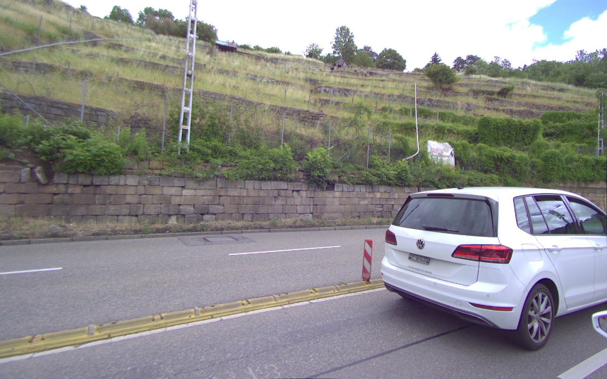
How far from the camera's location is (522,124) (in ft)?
74.8

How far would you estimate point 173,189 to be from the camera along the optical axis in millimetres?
9984

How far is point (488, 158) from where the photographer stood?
18423 millimetres

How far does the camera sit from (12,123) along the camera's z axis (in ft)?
28.4

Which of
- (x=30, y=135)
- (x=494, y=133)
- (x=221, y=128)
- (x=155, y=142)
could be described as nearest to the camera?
(x=30, y=135)

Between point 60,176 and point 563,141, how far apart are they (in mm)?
28994

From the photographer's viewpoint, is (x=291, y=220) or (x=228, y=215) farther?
(x=291, y=220)

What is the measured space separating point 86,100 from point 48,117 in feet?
4.46

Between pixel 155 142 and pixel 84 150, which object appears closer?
pixel 84 150

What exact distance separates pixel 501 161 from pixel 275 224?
1539 centimetres

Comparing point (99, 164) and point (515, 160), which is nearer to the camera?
point (99, 164)

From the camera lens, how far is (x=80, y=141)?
904 centimetres

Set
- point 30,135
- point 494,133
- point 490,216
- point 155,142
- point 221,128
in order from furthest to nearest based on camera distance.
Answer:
point 494,133
point 221,128
point 155,142
point 30,135
point 490,216

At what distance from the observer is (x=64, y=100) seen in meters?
11.0

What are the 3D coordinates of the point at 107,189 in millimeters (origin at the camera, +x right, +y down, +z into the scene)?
(-5769, -66, 9052)

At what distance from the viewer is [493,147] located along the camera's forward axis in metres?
18.5

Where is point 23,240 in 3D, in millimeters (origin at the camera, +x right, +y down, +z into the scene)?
(-6852, 1126, 7555)

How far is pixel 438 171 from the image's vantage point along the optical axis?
636 inches

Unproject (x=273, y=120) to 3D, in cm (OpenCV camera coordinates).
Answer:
(-136, -290, 1322)

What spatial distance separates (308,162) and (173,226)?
5.74 m

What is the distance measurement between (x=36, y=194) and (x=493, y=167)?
2132cm

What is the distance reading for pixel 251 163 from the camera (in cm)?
1157

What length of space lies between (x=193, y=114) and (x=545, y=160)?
70.3 ft
